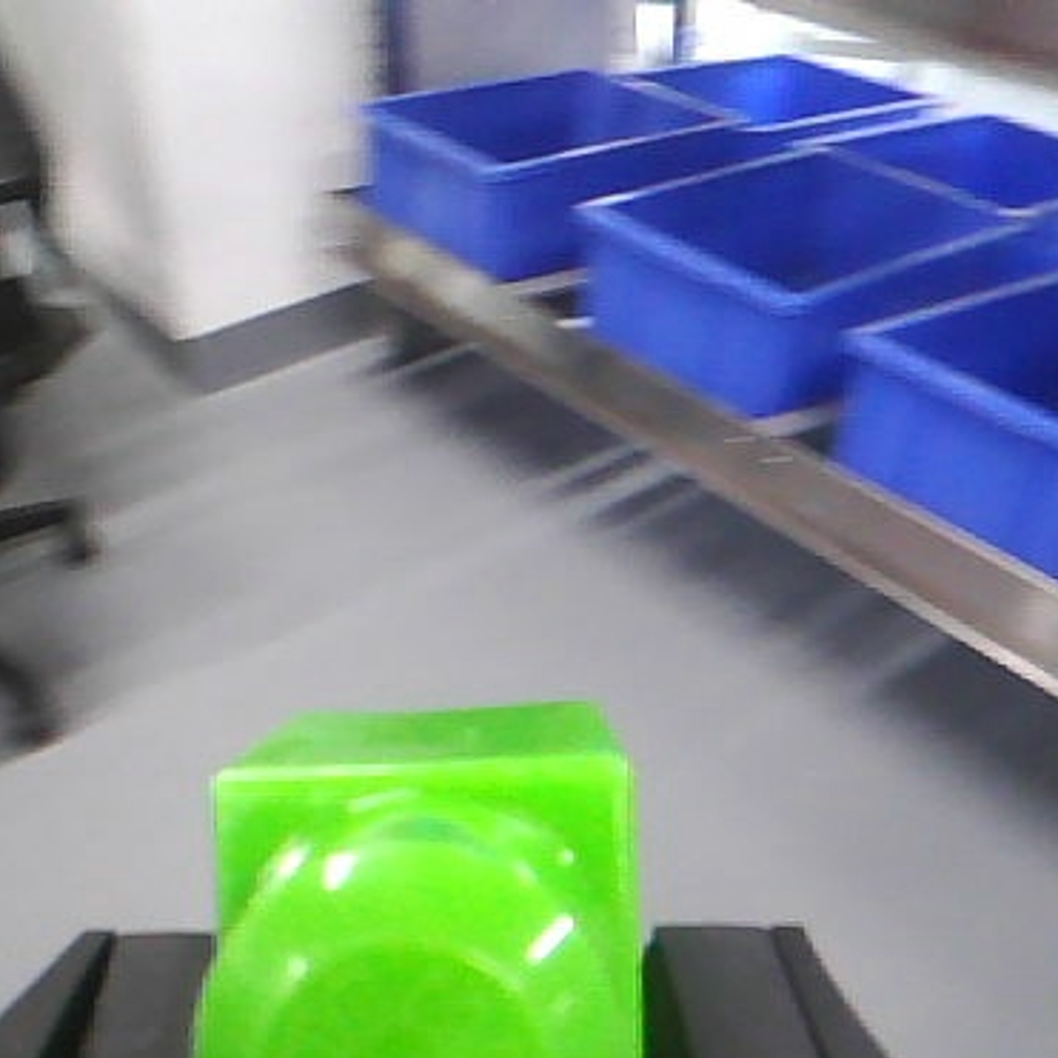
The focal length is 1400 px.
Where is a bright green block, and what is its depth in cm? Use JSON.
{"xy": [423, 999], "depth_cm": 9.3}
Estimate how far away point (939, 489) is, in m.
1.425
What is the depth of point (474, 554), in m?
2.017
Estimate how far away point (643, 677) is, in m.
1.801
